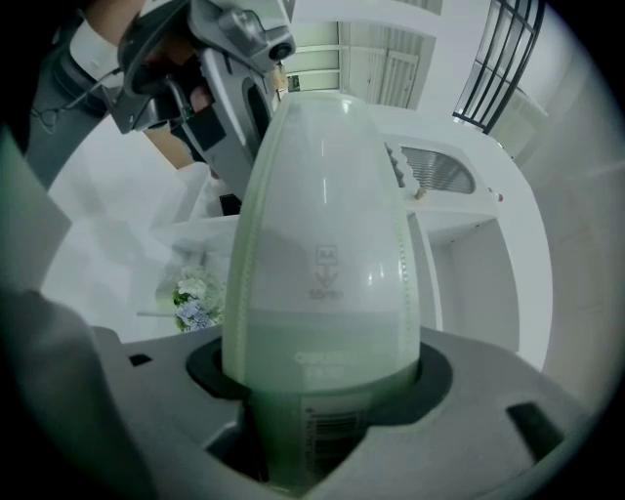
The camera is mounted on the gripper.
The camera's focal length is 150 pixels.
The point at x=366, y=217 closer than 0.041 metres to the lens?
no
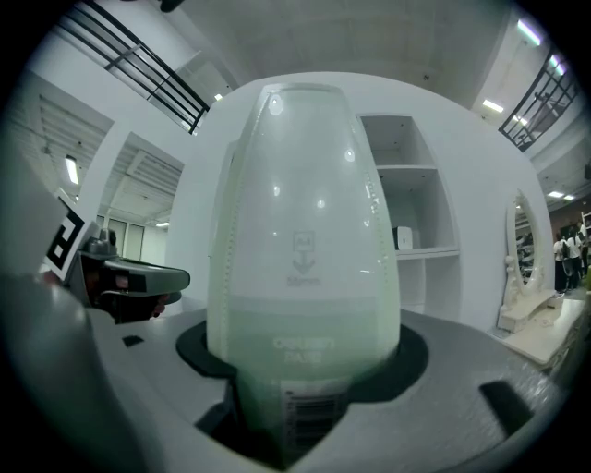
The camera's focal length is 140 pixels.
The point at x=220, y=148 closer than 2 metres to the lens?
yes
